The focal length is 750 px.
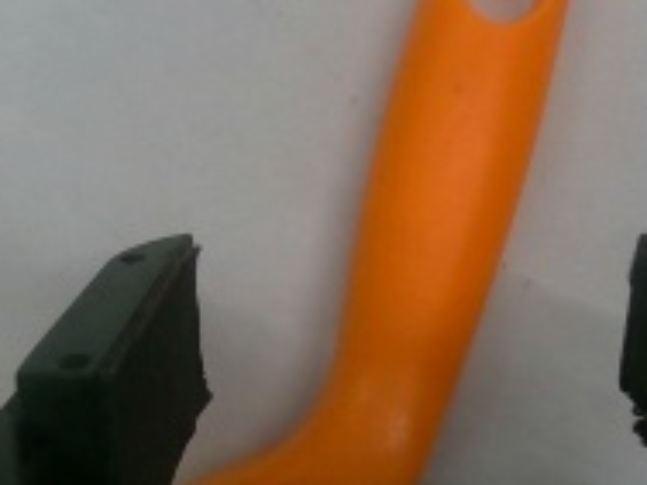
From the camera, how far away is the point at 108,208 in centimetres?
13.1

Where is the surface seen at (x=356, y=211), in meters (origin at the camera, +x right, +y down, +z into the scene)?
(0.006, -0.005, 0.131)

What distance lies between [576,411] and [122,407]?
0.085 m

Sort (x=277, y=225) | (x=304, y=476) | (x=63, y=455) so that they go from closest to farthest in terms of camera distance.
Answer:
1. (x=63, y=455)
2. (x=304, y=476)
3. (x=277, y=225)

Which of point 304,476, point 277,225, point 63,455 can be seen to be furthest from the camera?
point 277,225

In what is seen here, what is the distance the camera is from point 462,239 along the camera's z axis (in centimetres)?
11.5

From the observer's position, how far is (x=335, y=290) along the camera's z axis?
129mm

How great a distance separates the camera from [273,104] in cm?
13.3

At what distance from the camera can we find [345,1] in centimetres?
13.4

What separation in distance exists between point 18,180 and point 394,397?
0.246ft

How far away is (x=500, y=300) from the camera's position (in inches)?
5.07

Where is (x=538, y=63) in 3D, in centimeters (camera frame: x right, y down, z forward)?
(3.4, -2.9, 11.8)

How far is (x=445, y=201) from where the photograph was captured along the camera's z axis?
11.5cm

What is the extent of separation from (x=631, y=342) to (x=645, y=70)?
61 millimetres

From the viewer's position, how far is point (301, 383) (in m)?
0.128

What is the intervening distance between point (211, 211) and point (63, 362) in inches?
2.52

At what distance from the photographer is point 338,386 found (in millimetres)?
115

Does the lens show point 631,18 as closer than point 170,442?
No

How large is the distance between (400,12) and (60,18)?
6.1 cm

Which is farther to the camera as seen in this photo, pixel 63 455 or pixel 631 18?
pixel 631 18

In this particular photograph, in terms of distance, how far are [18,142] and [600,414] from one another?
0.112m

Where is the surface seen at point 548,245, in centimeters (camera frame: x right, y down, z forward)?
(3.9, 0.1, 13.0)

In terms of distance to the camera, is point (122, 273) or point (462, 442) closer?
point (122, 273)
